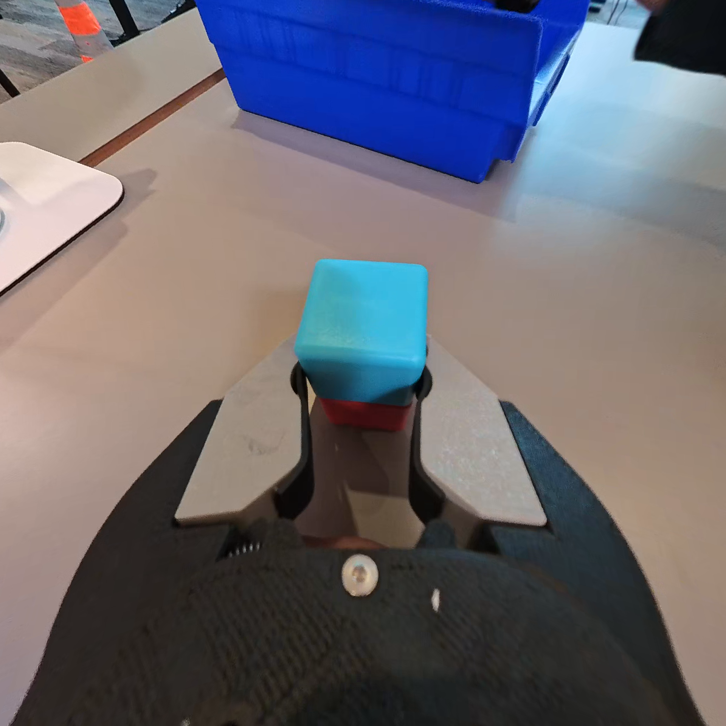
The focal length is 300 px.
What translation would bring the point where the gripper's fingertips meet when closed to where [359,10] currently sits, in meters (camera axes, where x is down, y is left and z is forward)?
(-0.217, 0.002, 0.048)

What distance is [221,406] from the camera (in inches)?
3.53

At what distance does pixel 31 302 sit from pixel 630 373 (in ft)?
1.27

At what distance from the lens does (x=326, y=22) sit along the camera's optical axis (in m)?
0.21

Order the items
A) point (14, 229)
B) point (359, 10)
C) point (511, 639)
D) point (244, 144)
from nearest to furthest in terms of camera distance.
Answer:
point (511, 639)
point (359, 10)
point (14, 229)
point (244, 144)

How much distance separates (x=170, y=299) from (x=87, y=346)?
0.182 feet

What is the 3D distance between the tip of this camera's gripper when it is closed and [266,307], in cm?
8.6

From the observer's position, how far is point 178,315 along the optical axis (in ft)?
0.66

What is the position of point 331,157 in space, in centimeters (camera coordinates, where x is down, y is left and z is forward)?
(-18.9, 2.9, 28.1)

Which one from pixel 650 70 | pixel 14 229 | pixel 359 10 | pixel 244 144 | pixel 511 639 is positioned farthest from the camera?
pixel 650 70

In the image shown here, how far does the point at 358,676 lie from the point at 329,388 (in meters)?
0.08

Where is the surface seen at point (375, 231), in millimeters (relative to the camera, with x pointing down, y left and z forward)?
(-102, -10, 237)

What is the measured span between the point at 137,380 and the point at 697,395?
1.069ft

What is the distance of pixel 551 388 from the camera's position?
0.583 feet

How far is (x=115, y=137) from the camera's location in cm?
29.6

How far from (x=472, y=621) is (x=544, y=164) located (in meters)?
0.35

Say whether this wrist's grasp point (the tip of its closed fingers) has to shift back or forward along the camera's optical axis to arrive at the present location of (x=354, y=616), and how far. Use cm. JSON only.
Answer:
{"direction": "back", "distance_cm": 10.7}

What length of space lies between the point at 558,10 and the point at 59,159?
0.48 meters

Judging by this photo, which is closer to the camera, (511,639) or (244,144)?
(511,639)

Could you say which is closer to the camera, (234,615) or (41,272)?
(234,615)

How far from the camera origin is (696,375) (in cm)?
18.1

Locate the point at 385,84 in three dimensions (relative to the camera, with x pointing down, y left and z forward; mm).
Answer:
(-211, -17, 231)

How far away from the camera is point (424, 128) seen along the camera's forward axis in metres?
0.24

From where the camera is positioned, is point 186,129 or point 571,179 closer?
point 571,179

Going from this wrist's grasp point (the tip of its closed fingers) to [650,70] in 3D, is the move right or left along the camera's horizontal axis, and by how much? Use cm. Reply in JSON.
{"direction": "right", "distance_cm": 33.7}

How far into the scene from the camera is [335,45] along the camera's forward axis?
225 mm

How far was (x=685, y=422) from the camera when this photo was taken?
0.551 ft
